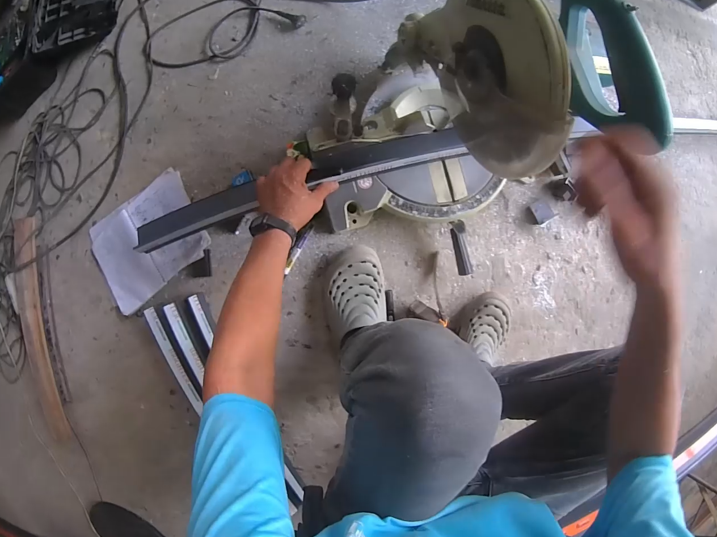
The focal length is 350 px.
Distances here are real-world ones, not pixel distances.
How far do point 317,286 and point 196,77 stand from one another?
53.6 centimetres

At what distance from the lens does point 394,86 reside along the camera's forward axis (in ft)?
1.92

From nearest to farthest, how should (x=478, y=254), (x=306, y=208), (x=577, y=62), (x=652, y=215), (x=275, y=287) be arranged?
(x=652, y=215) → (x=577, y=62) → (x=275, y=287) → (x=306, y=208) → (x=478, y=254)

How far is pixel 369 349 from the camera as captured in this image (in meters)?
0.29

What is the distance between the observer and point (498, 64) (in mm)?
302

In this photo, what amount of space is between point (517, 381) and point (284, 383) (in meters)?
0.48

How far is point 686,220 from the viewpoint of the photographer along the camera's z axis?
2.390ft

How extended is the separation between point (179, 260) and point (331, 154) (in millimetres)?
376

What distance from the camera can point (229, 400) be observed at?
0.987ft

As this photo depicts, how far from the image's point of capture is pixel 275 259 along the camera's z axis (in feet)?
1.51

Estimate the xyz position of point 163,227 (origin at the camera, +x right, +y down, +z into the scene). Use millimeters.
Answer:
(-345, -75, 544)

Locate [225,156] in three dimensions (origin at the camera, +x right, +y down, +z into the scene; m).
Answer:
(-0.279, -0.232, 0.660)

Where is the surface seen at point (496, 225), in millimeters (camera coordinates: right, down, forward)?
(300, -97, 718)

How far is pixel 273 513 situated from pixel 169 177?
65.9 cm

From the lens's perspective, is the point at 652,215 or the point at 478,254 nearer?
the point at 652,215

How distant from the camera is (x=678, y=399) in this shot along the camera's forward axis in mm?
212

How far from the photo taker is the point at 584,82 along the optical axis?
0.28m

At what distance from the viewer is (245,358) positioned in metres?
0.36

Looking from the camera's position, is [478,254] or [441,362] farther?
[478,254]

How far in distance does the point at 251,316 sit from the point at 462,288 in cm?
48.2

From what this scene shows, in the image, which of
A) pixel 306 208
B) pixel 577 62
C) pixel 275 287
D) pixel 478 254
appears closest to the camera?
pixel 577 62

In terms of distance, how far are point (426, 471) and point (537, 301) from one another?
24.90 inches

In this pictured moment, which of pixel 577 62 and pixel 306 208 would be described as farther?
pixel 306 208
